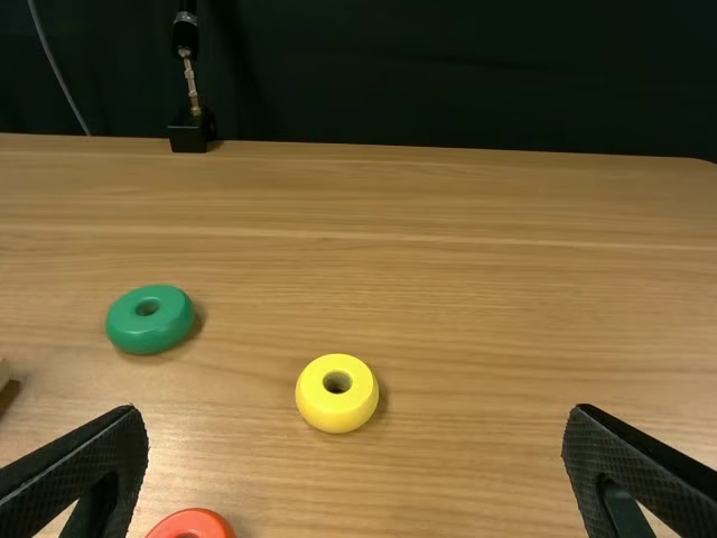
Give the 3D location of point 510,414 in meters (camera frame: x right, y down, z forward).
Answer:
(0.096, 0.087, 0.261)

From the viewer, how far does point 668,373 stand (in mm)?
289

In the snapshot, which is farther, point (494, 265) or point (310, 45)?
point (310, 45)

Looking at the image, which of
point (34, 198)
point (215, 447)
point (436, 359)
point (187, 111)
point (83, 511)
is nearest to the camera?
point (83, 511)

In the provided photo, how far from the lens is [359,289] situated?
1.155 ft

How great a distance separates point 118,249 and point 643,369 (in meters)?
0.43

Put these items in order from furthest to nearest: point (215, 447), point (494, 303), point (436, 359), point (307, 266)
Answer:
point (307, 266)
point (494, 303)
point (436, 359)
point (215, 447)

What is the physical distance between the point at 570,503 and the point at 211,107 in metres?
0.69

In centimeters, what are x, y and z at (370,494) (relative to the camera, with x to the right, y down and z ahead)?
(1.0, 11.5, 22.2)

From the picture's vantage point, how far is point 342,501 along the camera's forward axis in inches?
8.61

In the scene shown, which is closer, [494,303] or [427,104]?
[494,303]

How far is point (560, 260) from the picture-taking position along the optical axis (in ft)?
1.28

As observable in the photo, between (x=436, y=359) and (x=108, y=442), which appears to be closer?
(x=108, y=442)

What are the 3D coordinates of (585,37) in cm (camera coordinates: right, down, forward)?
(31.0, -31.0, 57.0)

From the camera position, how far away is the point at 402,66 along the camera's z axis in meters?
0.62

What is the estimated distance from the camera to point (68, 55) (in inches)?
25.78

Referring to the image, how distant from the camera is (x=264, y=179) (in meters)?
0.51

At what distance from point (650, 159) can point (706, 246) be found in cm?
21.6

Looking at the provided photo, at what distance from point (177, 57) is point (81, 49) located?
0.22 m

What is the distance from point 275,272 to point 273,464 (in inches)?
6.72

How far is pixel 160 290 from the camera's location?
1.034 ft

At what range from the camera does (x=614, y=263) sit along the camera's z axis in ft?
1.27

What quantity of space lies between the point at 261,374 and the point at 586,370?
0.22 m
